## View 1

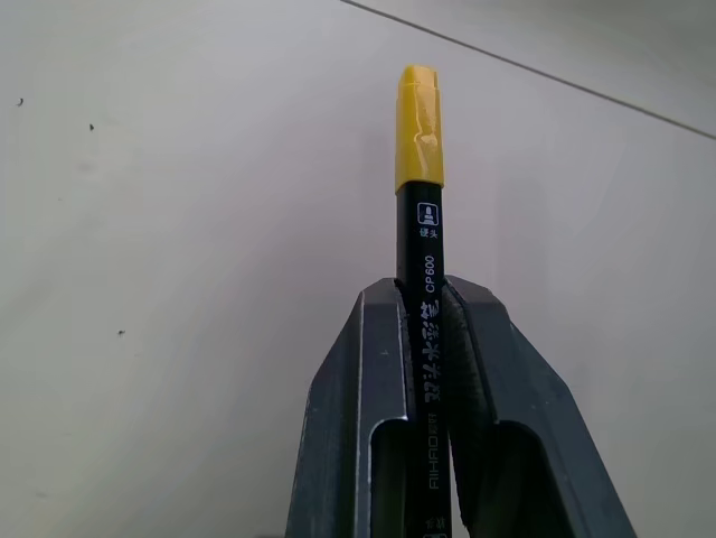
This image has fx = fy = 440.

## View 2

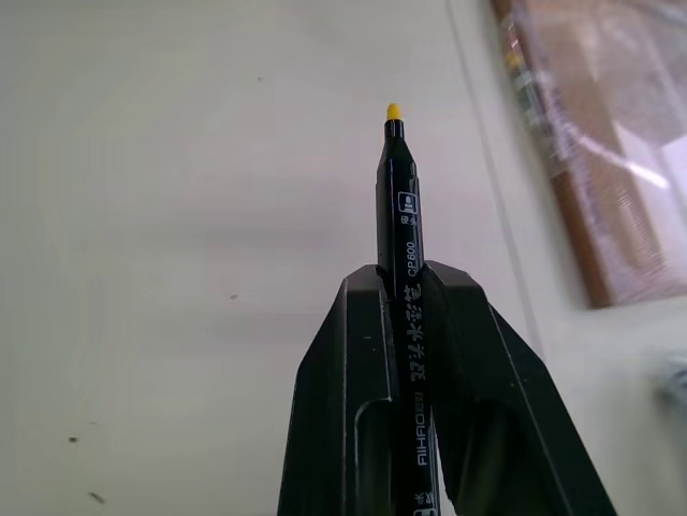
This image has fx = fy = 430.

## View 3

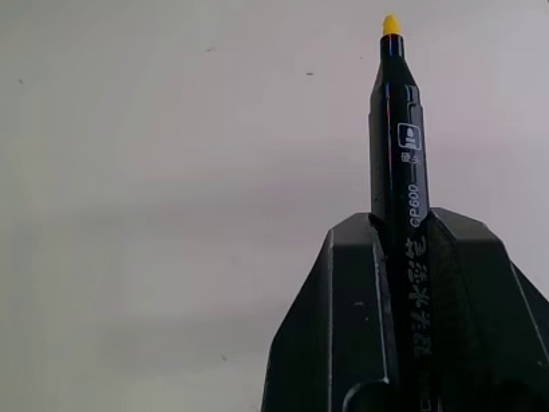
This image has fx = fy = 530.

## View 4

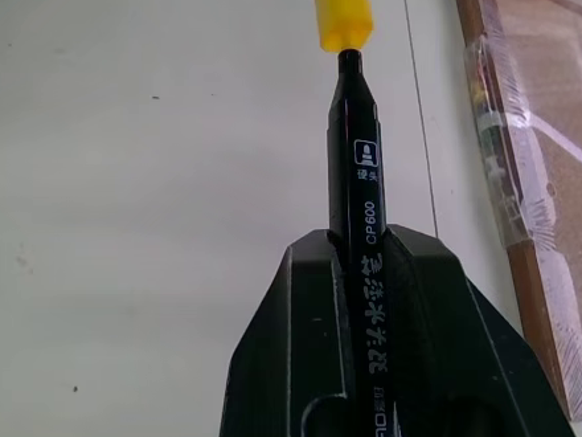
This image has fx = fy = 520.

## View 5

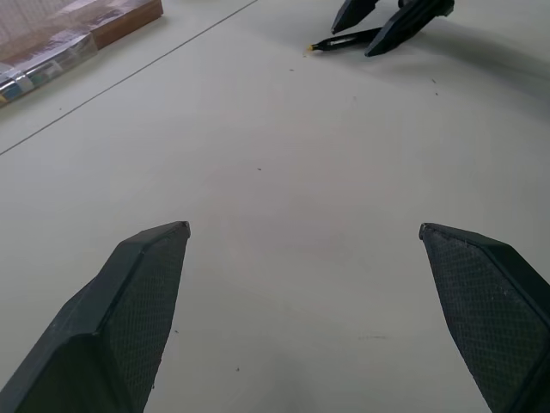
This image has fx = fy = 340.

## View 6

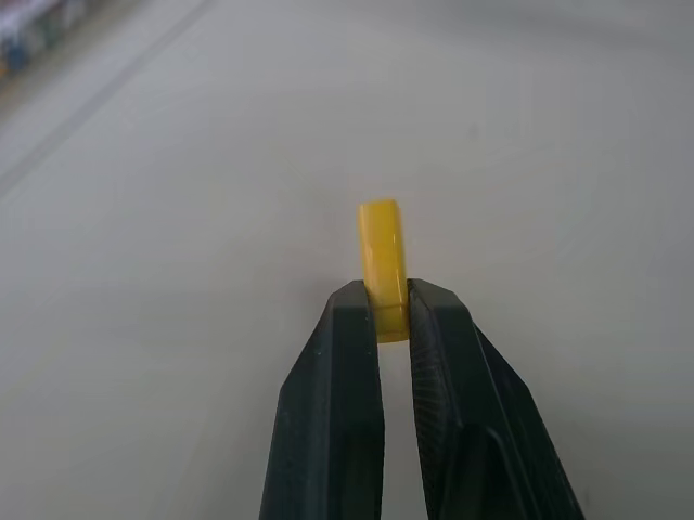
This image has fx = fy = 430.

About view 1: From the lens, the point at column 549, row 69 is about 18.2 centimeters away.
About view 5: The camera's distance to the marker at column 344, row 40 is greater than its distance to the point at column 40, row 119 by 7.3 centimeters.
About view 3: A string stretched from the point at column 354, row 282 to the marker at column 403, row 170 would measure 3.3 centimeters.
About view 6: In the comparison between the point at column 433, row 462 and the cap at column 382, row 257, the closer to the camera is the point at column 433, row 462.
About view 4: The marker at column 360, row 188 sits 9.7 centimeters from the camera.
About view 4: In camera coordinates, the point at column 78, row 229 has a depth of 17.5 centimeters.
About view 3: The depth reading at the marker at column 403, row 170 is 9.5 centimeters.
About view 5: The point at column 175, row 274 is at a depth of 9.0 centimeters.
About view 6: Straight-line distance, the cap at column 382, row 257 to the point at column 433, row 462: 4.2 centimeters.
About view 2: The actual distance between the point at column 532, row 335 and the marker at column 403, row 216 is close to 17.4 centimeters.
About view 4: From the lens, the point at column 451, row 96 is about 30.8 centimeters away.
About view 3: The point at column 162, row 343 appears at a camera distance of 14.8 centimeters.
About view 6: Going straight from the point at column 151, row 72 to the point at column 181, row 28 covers 3.3 centimeters.
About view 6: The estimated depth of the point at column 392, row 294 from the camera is 9.2 centimeters.
